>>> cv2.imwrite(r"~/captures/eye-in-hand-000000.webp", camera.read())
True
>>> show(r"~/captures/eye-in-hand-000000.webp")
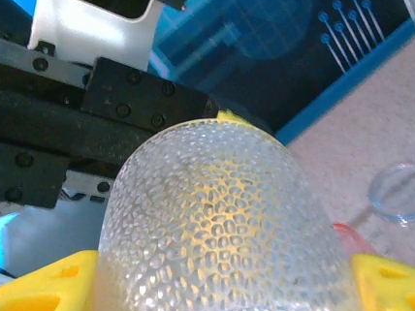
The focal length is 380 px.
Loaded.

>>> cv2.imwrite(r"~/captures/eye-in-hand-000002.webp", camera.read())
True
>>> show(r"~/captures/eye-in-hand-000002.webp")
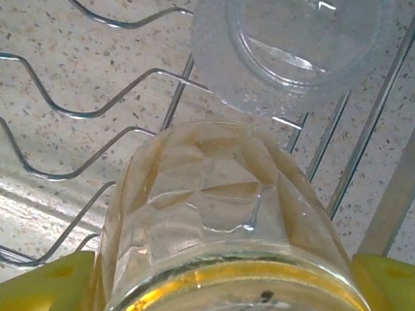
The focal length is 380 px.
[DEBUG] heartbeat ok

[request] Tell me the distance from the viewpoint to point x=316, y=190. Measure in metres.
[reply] 0.218m
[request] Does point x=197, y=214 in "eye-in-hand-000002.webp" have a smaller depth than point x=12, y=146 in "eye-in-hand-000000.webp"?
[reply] yes
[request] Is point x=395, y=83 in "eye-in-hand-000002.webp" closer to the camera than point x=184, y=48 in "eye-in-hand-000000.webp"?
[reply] yes
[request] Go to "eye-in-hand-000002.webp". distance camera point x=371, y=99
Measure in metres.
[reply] 0.208m
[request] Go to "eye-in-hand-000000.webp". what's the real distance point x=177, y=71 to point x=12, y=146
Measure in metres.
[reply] 0.565m
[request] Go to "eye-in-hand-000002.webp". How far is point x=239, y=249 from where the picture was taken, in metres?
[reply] 0.069m
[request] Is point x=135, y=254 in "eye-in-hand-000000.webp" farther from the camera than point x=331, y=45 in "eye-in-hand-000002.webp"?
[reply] no
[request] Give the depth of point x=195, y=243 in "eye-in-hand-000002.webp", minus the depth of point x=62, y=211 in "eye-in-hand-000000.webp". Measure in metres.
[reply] -0.675m
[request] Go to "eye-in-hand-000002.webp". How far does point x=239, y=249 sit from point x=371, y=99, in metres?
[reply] 0.171m
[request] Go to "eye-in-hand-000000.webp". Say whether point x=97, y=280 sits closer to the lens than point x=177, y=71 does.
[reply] yes
